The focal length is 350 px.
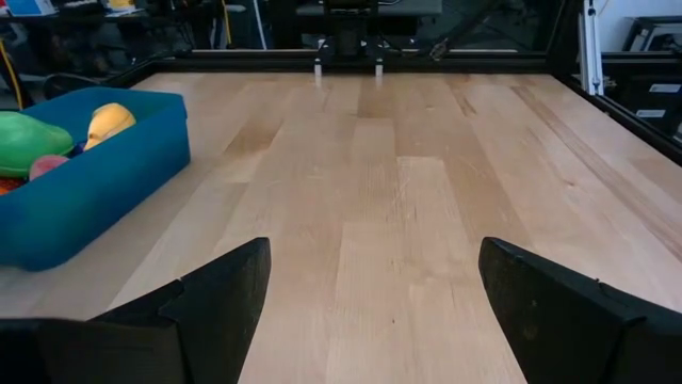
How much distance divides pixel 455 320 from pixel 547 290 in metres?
0.138

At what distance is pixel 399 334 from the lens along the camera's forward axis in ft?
0.640

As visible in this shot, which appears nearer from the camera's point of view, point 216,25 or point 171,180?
point 171,180

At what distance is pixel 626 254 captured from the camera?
0.241m

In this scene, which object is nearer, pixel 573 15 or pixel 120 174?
pixel 120 174

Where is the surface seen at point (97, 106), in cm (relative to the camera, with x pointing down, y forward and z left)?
(-9.5, 36.3, 26.3)

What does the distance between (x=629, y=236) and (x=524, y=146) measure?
14.7 cm

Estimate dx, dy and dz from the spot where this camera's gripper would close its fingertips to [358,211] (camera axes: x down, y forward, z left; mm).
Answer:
(-6, 178, -2)

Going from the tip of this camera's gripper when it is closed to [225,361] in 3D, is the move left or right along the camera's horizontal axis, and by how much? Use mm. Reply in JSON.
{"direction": "left", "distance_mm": 37}

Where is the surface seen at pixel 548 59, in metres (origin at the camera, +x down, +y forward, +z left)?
(-0.233, 0.585, -0.349)

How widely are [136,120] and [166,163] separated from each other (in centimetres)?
7.1

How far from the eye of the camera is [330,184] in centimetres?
32.3

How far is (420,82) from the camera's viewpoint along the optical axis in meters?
0.562

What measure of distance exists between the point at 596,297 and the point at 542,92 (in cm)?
54.2

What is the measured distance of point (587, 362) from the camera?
0.213 feet

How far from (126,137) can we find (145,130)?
0.021 metres

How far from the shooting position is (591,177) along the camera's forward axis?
1.061ft

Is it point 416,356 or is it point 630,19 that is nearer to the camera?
point 416,356

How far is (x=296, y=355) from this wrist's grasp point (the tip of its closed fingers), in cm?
10.8

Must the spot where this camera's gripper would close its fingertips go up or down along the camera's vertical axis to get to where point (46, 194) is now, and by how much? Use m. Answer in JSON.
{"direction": "up", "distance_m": 0.020}

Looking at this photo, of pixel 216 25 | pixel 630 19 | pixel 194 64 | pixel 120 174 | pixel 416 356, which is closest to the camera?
pixel 416 356

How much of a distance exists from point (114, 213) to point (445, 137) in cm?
33.8

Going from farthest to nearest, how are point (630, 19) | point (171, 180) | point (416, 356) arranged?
point (630, 19) → point (171, 180) → point (416, 356)

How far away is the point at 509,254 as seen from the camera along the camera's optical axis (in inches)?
3.59

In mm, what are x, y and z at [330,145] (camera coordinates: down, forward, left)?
(-56, 387, 15)

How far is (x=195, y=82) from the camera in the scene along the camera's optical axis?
0.585 metres

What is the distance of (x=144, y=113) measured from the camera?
0.348 m
